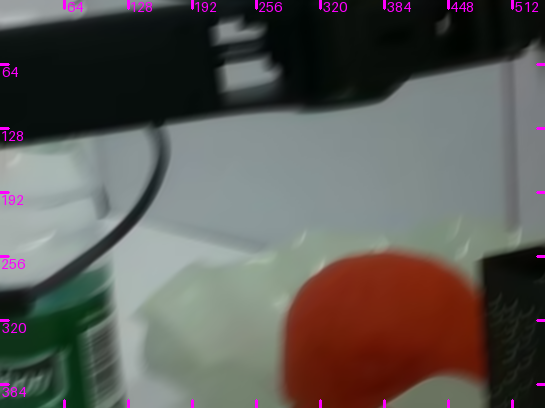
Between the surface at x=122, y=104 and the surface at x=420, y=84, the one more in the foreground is the surface at x=122, y=104.
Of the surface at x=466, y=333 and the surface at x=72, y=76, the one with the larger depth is the surface at x=466, y=333.
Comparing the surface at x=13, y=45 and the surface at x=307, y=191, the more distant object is the surface at x=307, y=191.
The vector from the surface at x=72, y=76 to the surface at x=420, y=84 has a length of thirty-nine centimetres.
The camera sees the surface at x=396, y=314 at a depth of forty-two centimetres.
